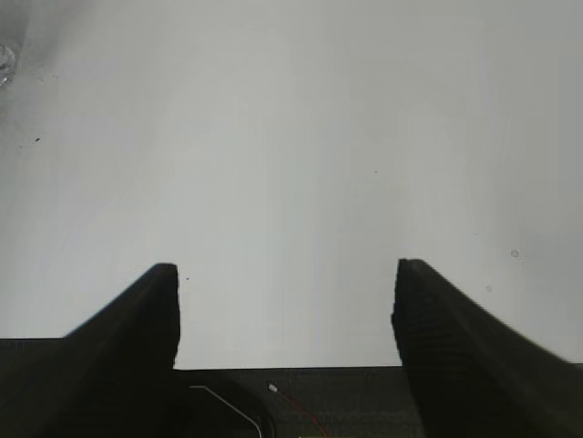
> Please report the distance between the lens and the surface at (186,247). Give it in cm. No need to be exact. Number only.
36
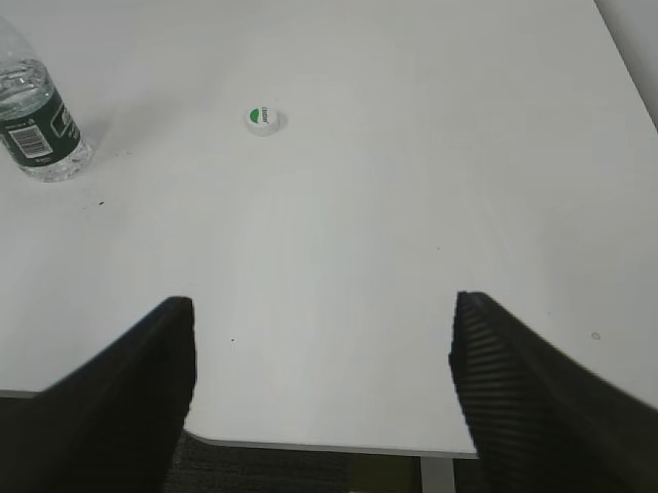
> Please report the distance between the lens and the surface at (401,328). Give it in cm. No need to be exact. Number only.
37
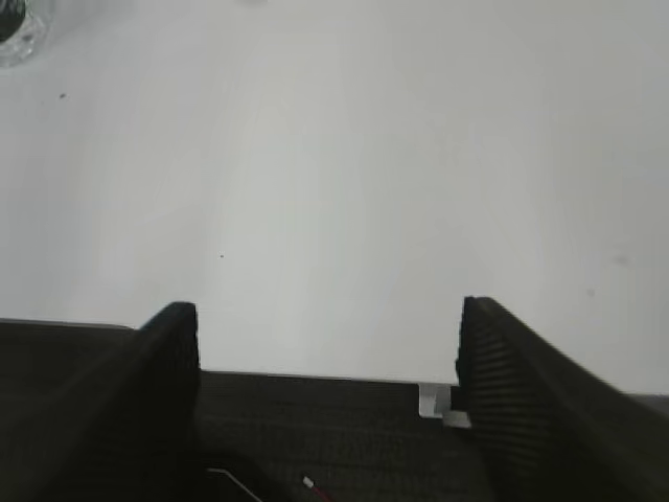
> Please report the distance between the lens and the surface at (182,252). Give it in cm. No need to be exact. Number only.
33
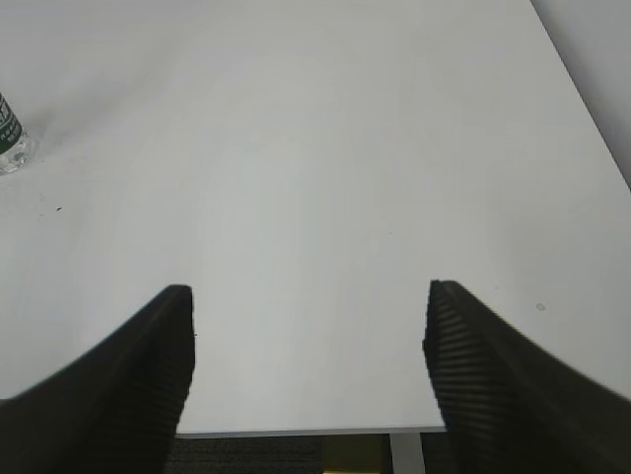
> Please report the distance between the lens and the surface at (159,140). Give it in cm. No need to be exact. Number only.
47
